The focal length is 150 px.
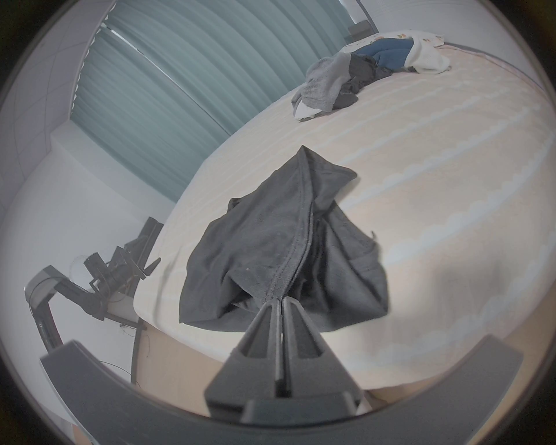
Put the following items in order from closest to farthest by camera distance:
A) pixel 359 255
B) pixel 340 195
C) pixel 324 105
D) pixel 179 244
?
pixel 359 255, pixel 340 195, pixel 324 105, pixel 179 244

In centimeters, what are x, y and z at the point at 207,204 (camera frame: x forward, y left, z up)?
(48.1, 24.0, 6.2)

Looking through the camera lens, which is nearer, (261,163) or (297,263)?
(297,263)

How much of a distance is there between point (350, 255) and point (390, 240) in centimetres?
3.9

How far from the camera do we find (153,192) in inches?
79.57

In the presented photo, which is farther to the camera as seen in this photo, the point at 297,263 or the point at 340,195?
the point at 340,195

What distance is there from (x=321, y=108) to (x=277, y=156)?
6.27 inches

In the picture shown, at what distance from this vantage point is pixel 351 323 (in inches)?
3.75

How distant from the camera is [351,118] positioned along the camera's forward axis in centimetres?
24.5

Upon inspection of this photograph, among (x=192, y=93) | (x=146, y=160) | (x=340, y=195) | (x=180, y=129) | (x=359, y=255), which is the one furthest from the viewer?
(x=146, y=160)

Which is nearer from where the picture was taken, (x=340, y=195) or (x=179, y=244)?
(x=340, y=195)

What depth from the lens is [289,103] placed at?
0.621m

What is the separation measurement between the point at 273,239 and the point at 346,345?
0.412 feet

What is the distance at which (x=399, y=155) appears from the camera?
0.145 m

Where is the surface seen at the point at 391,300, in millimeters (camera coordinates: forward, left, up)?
(90, -87, -59)

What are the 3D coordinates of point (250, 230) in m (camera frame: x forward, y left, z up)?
(0.203, 0.038, -0.011)

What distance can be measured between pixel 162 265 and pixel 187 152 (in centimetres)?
171.5

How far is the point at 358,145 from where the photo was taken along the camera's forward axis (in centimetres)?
19.8

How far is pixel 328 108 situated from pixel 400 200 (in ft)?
0.968

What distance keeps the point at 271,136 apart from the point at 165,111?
5.625 ft

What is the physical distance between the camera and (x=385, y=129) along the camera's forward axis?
17.8 centimetres

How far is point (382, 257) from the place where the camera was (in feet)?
0.362

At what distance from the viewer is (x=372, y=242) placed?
11.8 cm
